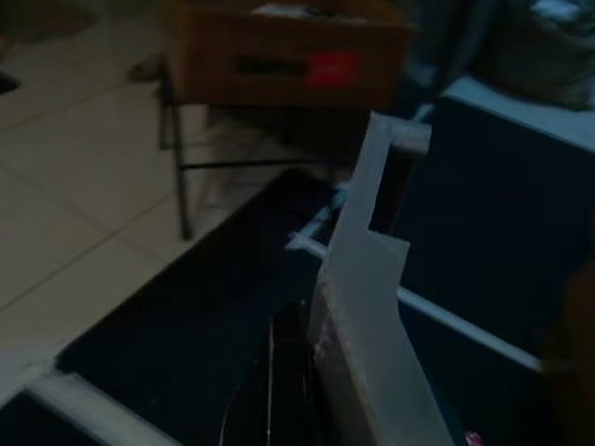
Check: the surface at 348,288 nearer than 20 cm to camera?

Yes.

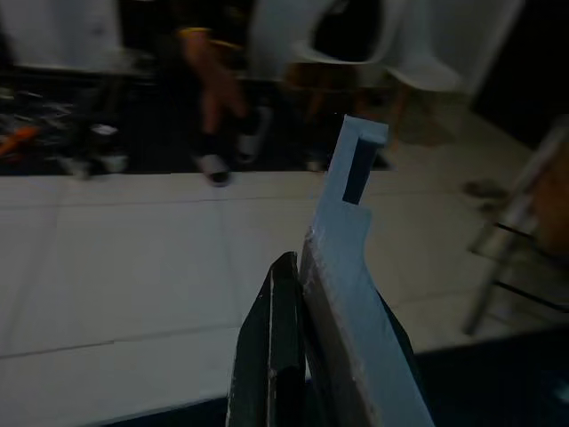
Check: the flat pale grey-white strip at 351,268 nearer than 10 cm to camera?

Yes.

